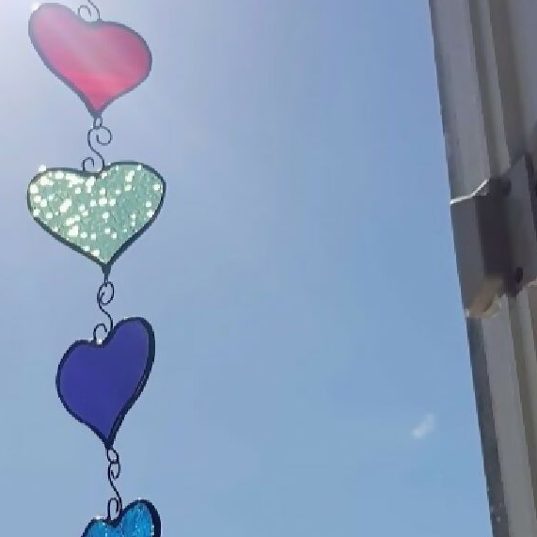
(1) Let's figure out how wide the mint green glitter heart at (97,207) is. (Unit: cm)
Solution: About 5.6 centimetres, judging by the image.
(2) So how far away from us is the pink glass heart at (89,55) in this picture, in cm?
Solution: Somewhere near 75.8 centimetres.
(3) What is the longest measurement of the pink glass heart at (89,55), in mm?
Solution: Best guess, 55 millimetres.
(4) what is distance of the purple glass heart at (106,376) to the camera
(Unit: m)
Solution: 0.710 metres from the camera.
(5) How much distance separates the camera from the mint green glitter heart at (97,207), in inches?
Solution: I'd say 29.1 inches.
